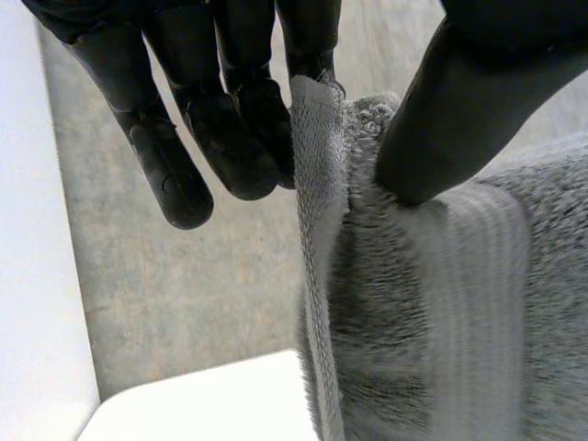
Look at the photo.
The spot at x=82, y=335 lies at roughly 0.551 meters from the camera.
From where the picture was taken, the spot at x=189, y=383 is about 0.568 meters away.
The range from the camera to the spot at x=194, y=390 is 0.540 meters.
